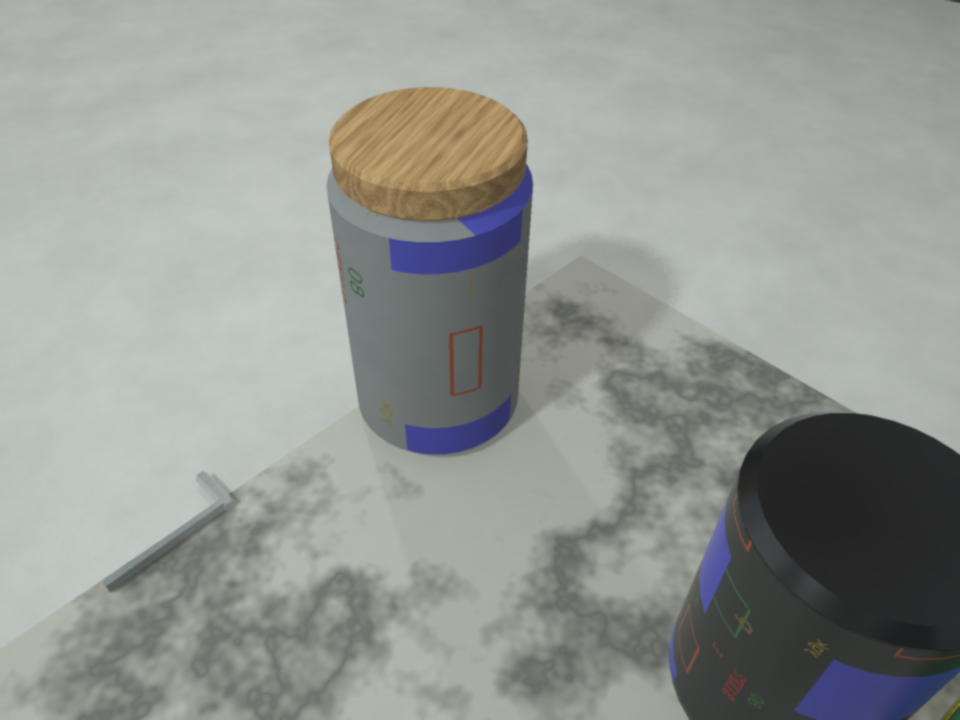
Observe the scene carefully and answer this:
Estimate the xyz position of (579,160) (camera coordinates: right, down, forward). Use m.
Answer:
(0.068, -0.137, 0.533)

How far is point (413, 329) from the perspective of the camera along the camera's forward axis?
0.293 meters

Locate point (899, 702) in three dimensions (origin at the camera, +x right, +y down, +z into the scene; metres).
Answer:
(0.111, 0.090, 0.206)

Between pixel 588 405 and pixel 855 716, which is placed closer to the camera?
pixel 855 716

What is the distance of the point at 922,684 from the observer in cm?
19.8

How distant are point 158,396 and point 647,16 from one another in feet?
1.834

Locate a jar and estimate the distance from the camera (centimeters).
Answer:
(432, 262), 26.9 centimeters

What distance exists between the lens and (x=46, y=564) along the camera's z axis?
12.34 inches

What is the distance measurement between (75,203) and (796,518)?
46.4cm

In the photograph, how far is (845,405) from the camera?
379mm

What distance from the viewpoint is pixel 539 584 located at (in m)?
0.309

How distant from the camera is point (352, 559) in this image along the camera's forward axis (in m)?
0.316

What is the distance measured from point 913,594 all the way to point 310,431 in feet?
0.837

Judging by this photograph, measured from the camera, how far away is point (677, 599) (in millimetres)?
306

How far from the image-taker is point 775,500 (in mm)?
207

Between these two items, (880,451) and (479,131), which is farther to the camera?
(479,131)

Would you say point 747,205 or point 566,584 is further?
point 747,205

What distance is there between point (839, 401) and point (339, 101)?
41.1 centimetres
